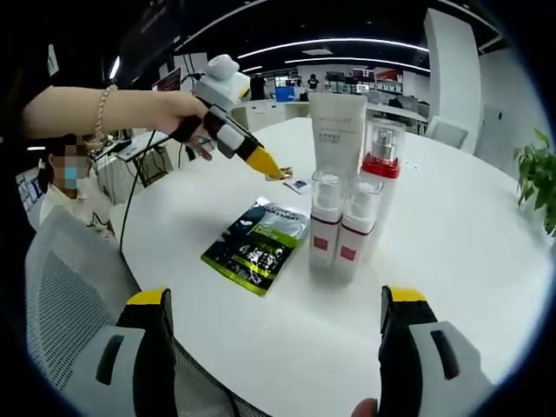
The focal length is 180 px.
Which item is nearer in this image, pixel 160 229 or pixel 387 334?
pixel 387 334

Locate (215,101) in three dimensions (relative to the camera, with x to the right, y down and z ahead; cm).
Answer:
(-8.3, -14.8, 21.0)

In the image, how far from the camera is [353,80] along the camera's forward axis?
3.912 metres

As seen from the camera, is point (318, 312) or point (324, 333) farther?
point (318, 312)

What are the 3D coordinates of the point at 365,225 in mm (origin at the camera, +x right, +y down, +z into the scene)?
(74, 14, 140)

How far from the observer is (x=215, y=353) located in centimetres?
13.8

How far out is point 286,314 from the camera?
0.172m

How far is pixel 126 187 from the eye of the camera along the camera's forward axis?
1410mm

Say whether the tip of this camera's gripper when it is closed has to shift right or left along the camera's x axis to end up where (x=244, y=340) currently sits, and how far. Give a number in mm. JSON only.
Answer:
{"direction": "left", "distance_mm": 43}

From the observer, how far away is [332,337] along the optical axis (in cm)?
14.3

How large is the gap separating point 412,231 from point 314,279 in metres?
0.184

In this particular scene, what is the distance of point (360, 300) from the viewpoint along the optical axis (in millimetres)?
172

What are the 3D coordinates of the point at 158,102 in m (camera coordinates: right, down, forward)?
(-0.163, -0.148, 0.185)

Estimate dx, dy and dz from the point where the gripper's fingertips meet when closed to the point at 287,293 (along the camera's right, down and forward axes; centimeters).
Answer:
(0.2, 4.1, 6.6)

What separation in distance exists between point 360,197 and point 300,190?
235 millimetres

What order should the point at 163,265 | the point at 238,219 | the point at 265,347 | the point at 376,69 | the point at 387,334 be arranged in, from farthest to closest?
1. the point at 376,69
2. the point at 238,219
3. the point at 163,265
4. the point at 265,347
5. the point at 387,334

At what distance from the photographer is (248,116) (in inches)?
110.88

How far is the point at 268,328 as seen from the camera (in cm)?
16.0

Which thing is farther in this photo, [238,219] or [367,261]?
[238,219]

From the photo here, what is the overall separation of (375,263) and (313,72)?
6.203 meters

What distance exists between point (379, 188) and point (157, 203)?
1.528 ft

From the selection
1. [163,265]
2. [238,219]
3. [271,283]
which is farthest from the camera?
[238,219]

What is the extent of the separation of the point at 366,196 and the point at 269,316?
0.152 meters

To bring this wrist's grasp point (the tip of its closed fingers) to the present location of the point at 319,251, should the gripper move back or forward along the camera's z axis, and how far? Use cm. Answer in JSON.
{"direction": "forward", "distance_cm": 6.0}

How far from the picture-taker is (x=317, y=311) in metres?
0.171

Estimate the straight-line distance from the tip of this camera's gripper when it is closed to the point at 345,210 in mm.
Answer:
75

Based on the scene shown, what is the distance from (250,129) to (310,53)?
383.6 cm
